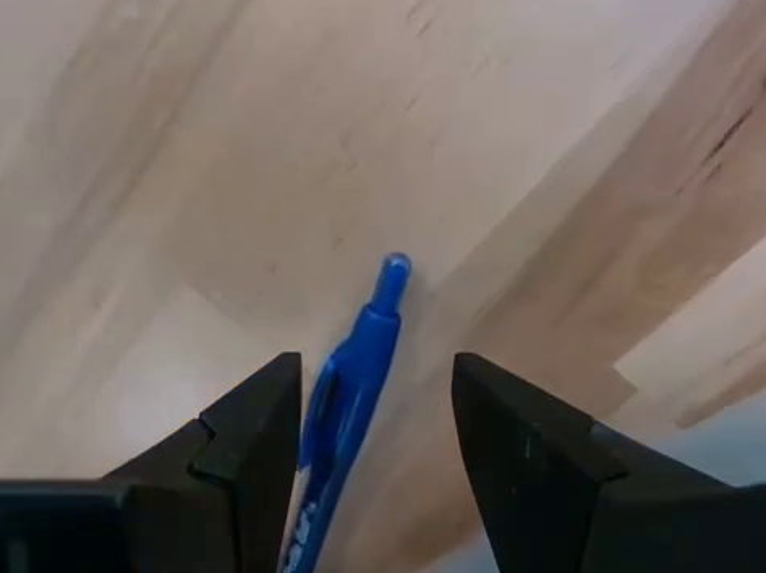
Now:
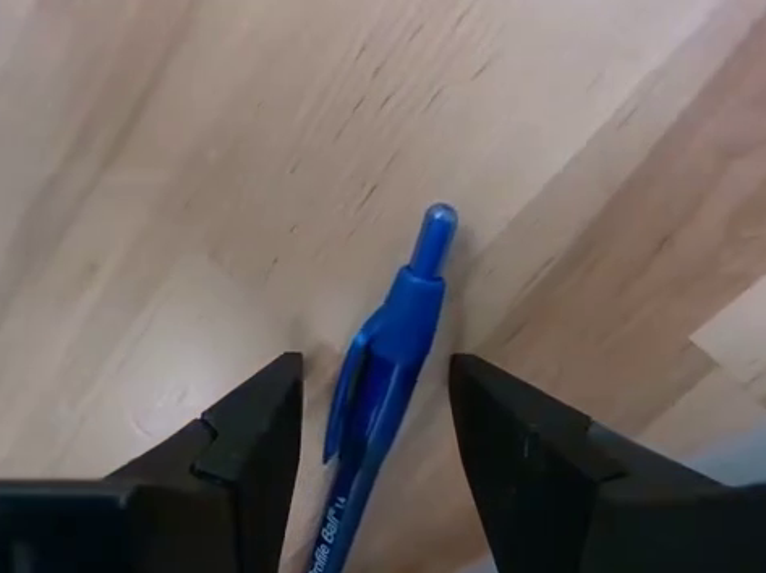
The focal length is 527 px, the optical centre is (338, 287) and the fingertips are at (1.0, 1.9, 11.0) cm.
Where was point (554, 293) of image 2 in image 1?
[497, 326]
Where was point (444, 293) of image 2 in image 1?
[400, 327]
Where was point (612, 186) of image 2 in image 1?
[541, 239]
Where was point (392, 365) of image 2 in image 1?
[357, 387]
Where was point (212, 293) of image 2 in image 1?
[202, 321]
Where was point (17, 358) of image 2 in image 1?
[26, 376]
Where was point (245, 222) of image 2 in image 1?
[231, 261]
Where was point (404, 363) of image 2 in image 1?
[367, 386]
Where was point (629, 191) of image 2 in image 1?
[554, 244]
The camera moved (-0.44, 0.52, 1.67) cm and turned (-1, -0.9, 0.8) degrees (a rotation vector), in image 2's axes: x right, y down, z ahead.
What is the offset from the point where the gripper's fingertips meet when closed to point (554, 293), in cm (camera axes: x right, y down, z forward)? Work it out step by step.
In image 1: (497, 326)
Lens distortion: small
Without the rotation = (497, 326) rotated by (1, 0.9, -0.8) degrees = (506, 315)
Disparity in x = 506 - 554 = -48 px
Pixels from centre = 506 - 338 = 168 px
Depth = (focal length * move right - pixels from centre * move ahead) / disparity = (527 * (-0.44) - 168 * 1.67) / (-48) = (-231.88 - 280.56) / (-48) = -512.44 / (-48) = 10.7 cm
Right of the camera = (x - centre x) * depth / focal length = (554 - 338) * 10.7 / 527 = 4.4 cm
Down from the camera = (y - centre y) * depth / focal length = (293 - 287) * 10.7 / 527 = 0.1 cm
Offset = (right, down, depth) - fingertips = (4.4, 0.1, 10.7) - (1.0, 1.9, 11.0) = (3.4, -1.8, -0.3) cm
Is that point where the fingertips would close? maybe
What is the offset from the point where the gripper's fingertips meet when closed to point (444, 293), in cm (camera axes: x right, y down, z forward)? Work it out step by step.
In image 1: (400, 327)
Lens distortion: small
Without the rotation = (400, 327) rotated by (1, 0.9, -0.8) degrees = (409, 317)
Disparity in x = 409 - 444 = -35 px
Pixels from centre = 409 - 338 = 71 px
Depth = (focal length * move right - pixels from centre * move ahead) / disparity = (527 * (-0.44) - 71 * 1.67) / (-35) = (-231.88 - 118.57) / (-35) = -350.45 / (-35) = 10.0 cm
Right of the camera = (x - centre x) * depth / focal length = (444 - 338) * 10.0 / 527 = 2.0 cm
Down from the camera = (y - centre y) * depth / focal length = (293 - 287) * 10.0 / 527 = 0.1 cm
Offset = (right, down, depth) - fingertips = (2.0, 0.1, 10.0) - (1.0, 1.9, 11.0) = (1.0, -1.8, -1.0) cm
Is that point where the fingertips would close? no
